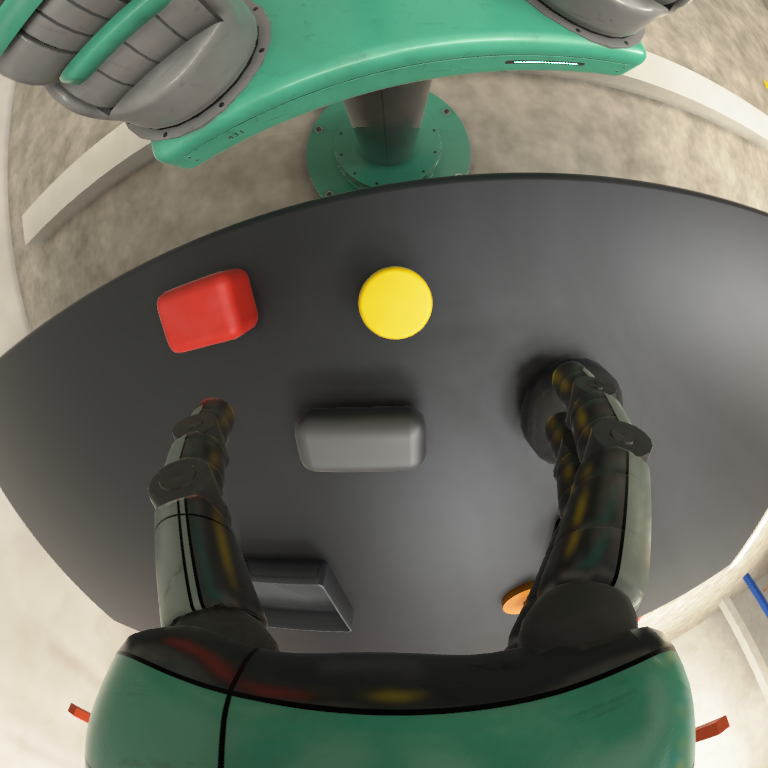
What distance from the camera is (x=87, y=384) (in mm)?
335

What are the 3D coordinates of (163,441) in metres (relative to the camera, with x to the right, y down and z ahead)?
(-0.295, 0.077, 0.365)

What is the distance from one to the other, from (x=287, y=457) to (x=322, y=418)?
3.82 inches

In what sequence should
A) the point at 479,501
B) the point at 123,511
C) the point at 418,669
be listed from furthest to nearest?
1. the point at 123,511
2. the point at 479,501
3. the point at 418,669

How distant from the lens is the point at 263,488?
38.6 cm

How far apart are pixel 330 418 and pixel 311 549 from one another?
257 mm

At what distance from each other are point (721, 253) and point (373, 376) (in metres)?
0.48

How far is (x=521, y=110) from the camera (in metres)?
0.81

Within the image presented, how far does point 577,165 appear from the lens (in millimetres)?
872

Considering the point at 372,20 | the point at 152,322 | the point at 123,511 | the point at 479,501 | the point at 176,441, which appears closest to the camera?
the point at 176,441

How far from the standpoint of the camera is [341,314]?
11.61 inches

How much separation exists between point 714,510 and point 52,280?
2.76 metres

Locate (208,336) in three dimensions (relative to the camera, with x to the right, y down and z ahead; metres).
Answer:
(-0.149, -0.040, 0.249)

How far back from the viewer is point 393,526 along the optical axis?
406 mm

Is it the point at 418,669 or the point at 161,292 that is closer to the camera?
the point at 418,669

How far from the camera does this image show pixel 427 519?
15.70 inches

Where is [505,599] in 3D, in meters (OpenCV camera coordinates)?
(0.222, 0.394, 0.480)

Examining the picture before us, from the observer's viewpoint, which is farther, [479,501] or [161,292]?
[479,501]

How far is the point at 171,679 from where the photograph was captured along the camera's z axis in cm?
2.0

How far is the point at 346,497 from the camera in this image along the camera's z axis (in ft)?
1.27

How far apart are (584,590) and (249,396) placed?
346 millimetres

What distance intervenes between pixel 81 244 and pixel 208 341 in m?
1.64

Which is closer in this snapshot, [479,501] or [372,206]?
[372,206]
